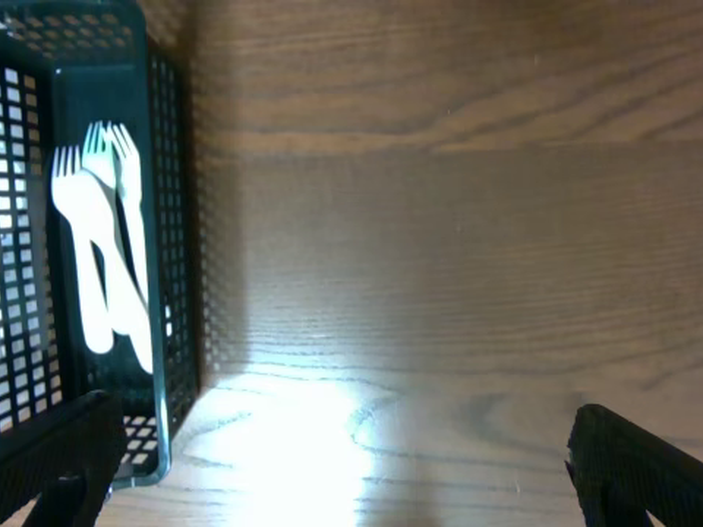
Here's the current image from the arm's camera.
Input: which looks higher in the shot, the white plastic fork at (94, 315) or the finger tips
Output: The white plastic fork at (94, 315) is higher in the shot.
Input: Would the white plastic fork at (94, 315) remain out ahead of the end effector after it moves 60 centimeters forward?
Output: No.
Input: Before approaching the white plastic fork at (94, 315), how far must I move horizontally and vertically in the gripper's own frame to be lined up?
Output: You'd move 19.1 centimeters to the left and 11.6 centimeters down.
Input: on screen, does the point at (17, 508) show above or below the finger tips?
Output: In the image, the point at (17, 508) is below the finger tips.
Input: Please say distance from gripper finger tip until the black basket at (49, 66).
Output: About 36.8 centimeters straight-line.
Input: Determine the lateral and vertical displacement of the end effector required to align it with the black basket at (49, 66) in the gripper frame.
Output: Aligning the claw with the black basket at (49, 66) in the end effector's frame takes 21.4 centimeters to the left and 5.8 centimeters up.
